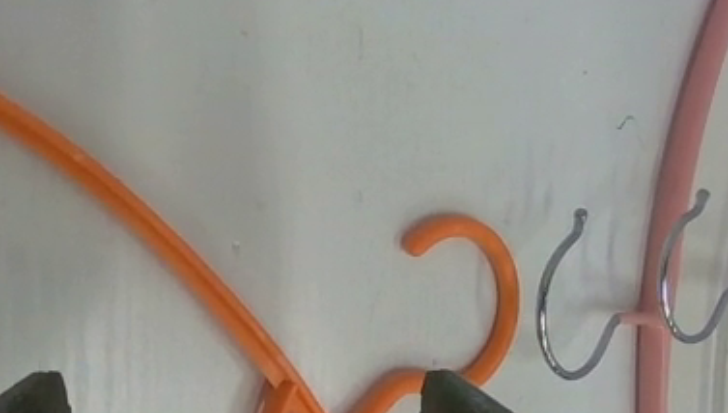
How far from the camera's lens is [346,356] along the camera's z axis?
0.251 m

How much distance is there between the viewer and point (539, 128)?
29.7 cm

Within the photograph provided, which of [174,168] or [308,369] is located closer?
[174,168]

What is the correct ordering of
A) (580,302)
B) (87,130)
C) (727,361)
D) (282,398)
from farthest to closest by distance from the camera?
1. (727,361)
2. (580,302)
3. (282,398)
4. (87,130)

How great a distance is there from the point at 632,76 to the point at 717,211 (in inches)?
3.05

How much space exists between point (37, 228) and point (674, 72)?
0.815 feet

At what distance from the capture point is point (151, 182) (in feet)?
0.692

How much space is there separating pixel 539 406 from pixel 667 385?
72 mm

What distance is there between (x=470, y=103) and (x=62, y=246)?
0.139m

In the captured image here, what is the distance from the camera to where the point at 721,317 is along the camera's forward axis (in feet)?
1.204

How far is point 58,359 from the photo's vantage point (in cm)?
19.7

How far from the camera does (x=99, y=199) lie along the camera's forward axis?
0.202 metres

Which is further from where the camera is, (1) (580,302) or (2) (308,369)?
(1) (580,302)

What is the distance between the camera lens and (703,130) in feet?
1.120

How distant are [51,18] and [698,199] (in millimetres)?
259

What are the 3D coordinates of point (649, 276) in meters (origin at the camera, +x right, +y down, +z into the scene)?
(0.107, 0.028, 0.333)

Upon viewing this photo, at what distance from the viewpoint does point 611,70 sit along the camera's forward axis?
317mm

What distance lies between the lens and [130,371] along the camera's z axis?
0.209 metres

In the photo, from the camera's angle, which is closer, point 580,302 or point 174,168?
point 174,168

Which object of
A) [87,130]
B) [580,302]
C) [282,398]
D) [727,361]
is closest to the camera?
[87,130]

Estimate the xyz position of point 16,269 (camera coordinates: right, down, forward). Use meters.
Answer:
(-0.083, 0.015, 0.190)

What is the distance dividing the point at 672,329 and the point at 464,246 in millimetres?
117

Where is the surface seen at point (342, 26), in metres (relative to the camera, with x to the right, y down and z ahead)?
(-0.007, -0.051, 0.246)
